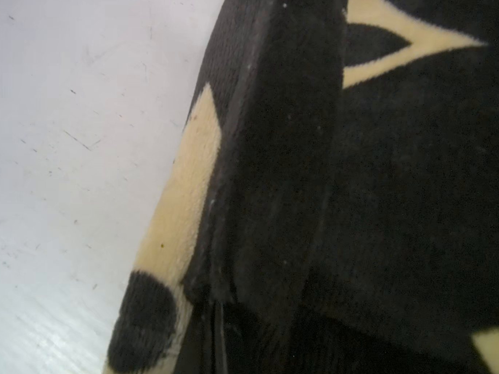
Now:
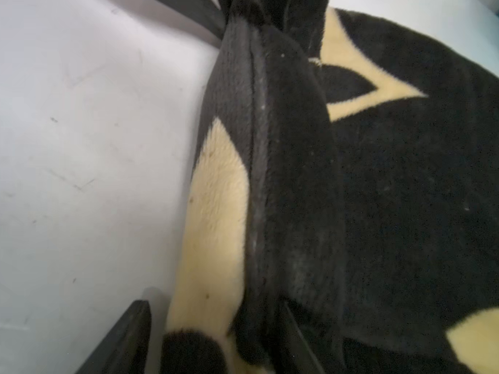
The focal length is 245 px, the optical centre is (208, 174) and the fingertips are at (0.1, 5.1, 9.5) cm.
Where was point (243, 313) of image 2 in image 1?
[192, 268]
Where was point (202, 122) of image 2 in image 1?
[196, 89]
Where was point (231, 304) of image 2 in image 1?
[186, 257]
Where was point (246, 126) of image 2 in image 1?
[230, 87]
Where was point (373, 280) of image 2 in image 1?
[368, 258]
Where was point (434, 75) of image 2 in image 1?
out of view
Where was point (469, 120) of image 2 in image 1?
out of view
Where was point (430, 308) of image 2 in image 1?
[451, 303]
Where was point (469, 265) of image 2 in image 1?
out of view
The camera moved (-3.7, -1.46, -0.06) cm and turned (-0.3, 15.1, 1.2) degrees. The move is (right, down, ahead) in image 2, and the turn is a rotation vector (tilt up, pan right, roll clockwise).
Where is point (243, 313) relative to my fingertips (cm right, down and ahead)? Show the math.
In image 1: (192, 268)
Lens distortion: small
Without the rotation = (192, 268) rotated by (0.3, -15.1, -1.2) degrees = (127, 273)
Disparity in x = 127 - 243 = -116 px
Pixels from centre = 127 - 208 = -81 px
Depth = (focal length * move right - pixels from centre * move ahead) / disparity = (245 * (-3.7) - (-81) * (-0.06)) / (-116) = (-906.5 - 4.86) / (-116) = -911.36 / (-116) = 7.9 cm
Right of the camera ≈ 1.1 cm
Down from the camera ≈ 4.2 cm
From the fingertips = (right, down, depth) - fingertips = (1.1, 4.2, 7.9) - (0.1, 5.1, 9.5) = (1.0, -0.9, -1.6) cm
Between the fingers? maybe
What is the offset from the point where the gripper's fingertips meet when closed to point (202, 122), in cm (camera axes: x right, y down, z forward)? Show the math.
In image 1: (196, 89)
Lens distortion: small
Without the rotation = (196, 89) rotated by (0.3, -15.1, -1.2) degrees = (127, 84)
Disparity in x = 127 - 202 = -75 px
Pixels from centre = 127 - 208 = -81 px
Depth = (focal length * move right - pixels from centre * move ahead) / disparity = (245 * (-3.7) - (-81) * (-0.06)) / (-75) = (-906.5 - 4.86) / (-75) = -911.36 / (-75) = 12.2 cm
Right of the camera ≈ -0.3 cm
Down from the camera ≈ -2.4 cm
From the fingertips = (right, down, depth) - fingertips = (-0.3, -2.4, 12.2) - (0.1, 5.1, 9.5) = (-0.4, -7.5, 2.7) cm
Between the fingers? no
